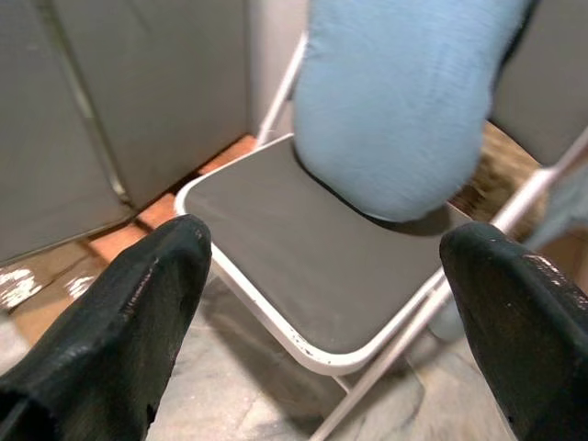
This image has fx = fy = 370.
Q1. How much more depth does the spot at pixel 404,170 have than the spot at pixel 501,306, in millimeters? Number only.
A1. 420

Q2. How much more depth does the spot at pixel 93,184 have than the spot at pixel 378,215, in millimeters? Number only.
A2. 125

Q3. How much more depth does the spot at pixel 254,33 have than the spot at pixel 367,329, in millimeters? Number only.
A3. 350

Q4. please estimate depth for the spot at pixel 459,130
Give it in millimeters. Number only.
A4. 440

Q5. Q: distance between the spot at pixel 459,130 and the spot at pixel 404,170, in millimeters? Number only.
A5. 85

